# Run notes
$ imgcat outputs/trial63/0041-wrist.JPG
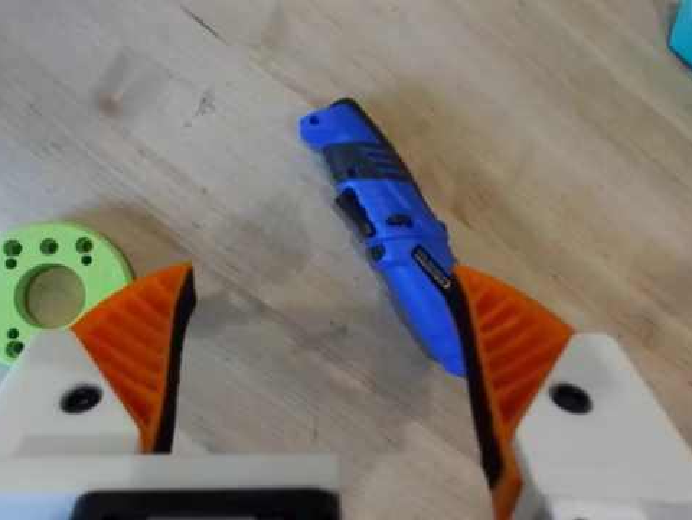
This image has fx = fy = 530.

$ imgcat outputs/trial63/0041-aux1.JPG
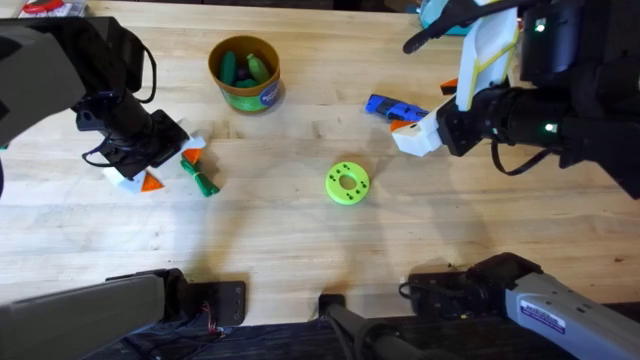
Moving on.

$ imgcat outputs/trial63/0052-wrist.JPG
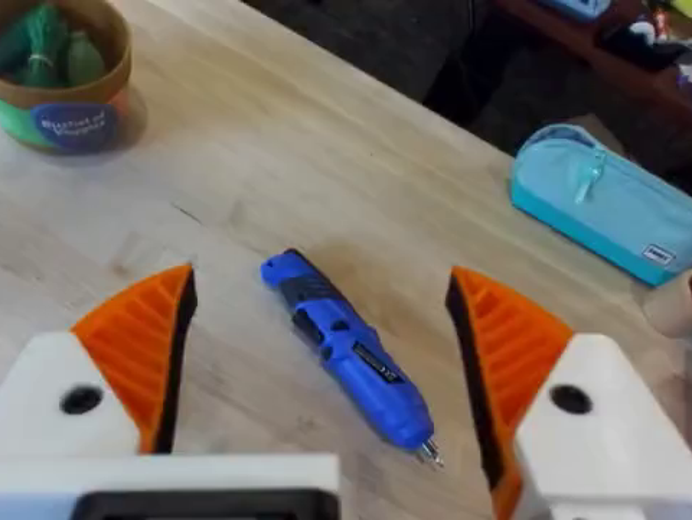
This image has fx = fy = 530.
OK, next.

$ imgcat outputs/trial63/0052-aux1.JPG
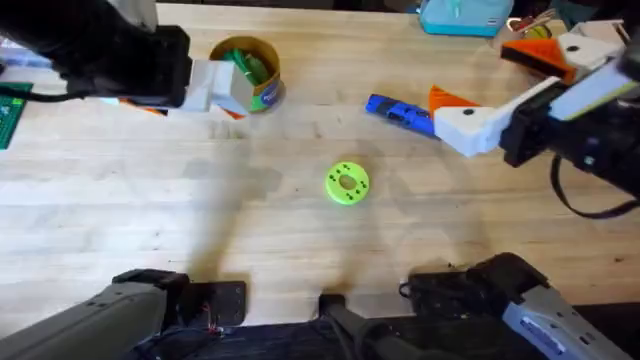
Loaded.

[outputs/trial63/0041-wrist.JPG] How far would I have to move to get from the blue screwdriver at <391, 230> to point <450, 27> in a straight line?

Best guess: 17.4 centimeters.

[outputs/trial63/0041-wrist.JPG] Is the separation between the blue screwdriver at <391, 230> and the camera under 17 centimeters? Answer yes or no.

no

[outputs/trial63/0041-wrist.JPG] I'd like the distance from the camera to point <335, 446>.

34.4 centimeters from the camera.

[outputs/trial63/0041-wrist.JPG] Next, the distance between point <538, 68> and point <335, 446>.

Estimated: 31.4 centimeters.

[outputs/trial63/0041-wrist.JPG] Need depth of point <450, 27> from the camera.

39.1 centimeters, roughly.

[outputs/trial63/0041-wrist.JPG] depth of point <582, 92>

41.8 centimeters or so.

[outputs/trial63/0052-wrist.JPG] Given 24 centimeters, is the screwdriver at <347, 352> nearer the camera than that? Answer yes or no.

no

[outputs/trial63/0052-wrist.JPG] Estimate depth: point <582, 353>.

About 13.4 centimeters.

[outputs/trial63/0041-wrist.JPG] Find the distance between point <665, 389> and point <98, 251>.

approx 41.6 centimeters

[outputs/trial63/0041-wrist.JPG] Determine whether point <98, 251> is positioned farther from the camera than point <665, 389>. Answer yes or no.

no

